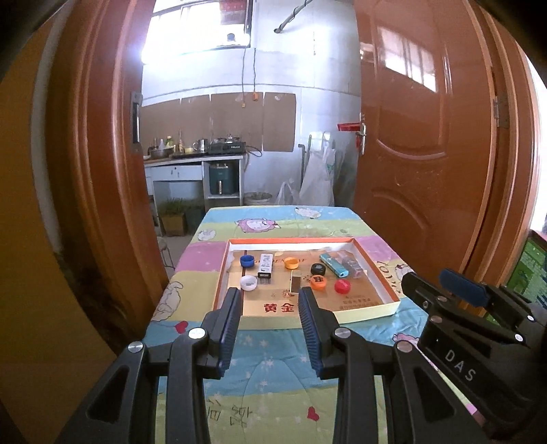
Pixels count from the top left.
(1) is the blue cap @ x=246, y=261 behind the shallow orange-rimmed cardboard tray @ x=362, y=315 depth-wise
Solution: yep
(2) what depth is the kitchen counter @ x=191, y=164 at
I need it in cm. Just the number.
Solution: 161.4
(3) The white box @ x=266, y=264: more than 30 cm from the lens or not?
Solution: yep
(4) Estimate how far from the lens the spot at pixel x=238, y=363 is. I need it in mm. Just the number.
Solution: 236
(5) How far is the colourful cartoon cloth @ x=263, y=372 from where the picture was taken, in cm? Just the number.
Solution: 22.7
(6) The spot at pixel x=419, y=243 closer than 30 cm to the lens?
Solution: nope
